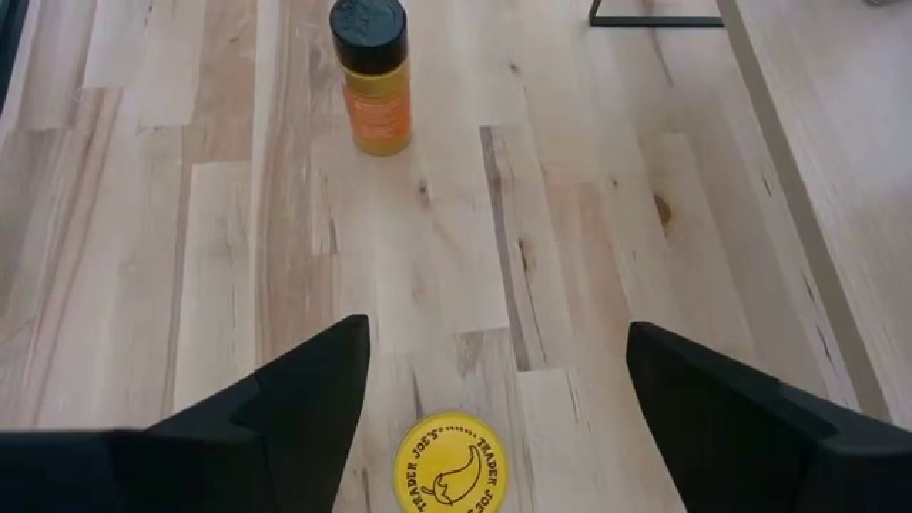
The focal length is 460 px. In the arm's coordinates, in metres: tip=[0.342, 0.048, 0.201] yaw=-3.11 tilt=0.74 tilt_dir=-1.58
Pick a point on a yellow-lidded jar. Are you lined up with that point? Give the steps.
Yellow-lidded jar: at (455, 466)
Going straight down, the gripper lands at: (460, 405)
Error right in the image ≈ -0.008 m
Error up in the image ≈ -0.033 m
Image right, in the arm's axes = (cos(yaw), sin(yaw)) = (cos(-3.11), sin(-3.11)) = (-1.000, -0.032)
Image up, in the arm's axes = (-sin(yaw), cos(yaw)) = (0.032, -1.000)
Move = error right × image right + error up × image up = -0.008 × (-1.000, -0.032) + (-0.033) × (0.032, -1.000) = (0.007, 0.033) m
Goal = tip + move = (0.342, 0.048) + (0.007, 0.033) = (0.349, 0.081) m
Distance to move = √(0.007² + 0.033²) = 0.034 m
Lined up (within 0.02 m)? 0.034 ≥ 0.02, so no
